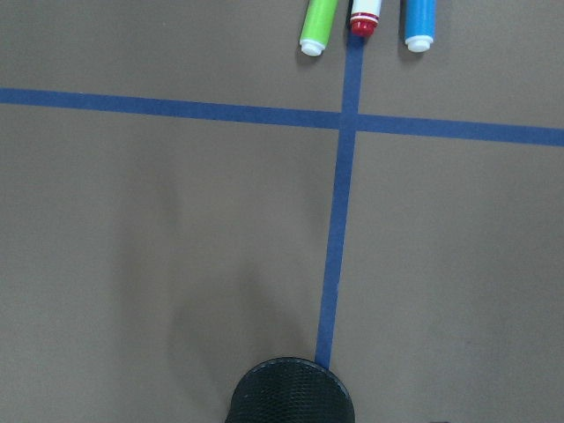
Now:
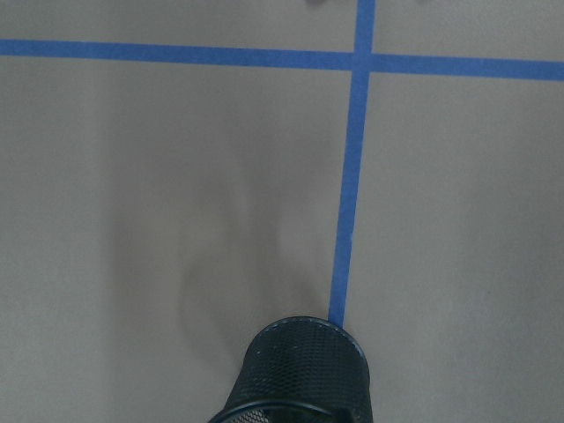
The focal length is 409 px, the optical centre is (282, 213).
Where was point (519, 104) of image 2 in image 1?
[496, 165]
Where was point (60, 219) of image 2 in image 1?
[55, 262]
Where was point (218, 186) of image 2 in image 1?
[209, 234]
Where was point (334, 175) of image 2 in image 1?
[321, 227]
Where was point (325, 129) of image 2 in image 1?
[313, 183]
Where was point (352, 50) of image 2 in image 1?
[340, 110]
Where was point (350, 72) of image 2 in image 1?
[337, 131]
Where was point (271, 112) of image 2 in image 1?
[262, 165]
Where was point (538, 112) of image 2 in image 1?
[514, 173]
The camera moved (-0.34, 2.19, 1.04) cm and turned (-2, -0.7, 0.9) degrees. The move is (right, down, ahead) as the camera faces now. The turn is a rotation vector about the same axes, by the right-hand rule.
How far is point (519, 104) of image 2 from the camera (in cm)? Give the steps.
In image 1: (496, 165)
Lens distortion: small
Without the rotation = (496, 165) rotated by (2, 0.7, -0.9) degrees = (503, 147)
Parallax in y = 147 - 104 = 43 px
Pixels from centre = 147 - 213 = -66 px
Depth = (focal length * move down - pixels from centre * move ahead) / parallax = (409 * 2.19 - (-66) * 1.04) / 43 = (895.71 - (-68.64)) / 43 = 964.35 / 43 = 22.4 cm
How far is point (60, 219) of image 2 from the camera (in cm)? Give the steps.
In image 1: (55, 262)
Lens distortion: small
Without the rotation = (55, 262) rotated by (2, 0.7, -0.9) degrees = (63, 251)
Parallax in y = 251 - 219 = 32 px
Pixels from centre = 251 - 213 = 38 px
Depth = (focal length * move down - pixels from centre * move ahead) / parallax = (409 * 2.19 - 38 * 1.04) / 32 = (895.71 - 39.52) / 32 = 856.19 / 32 = 26.8 cm
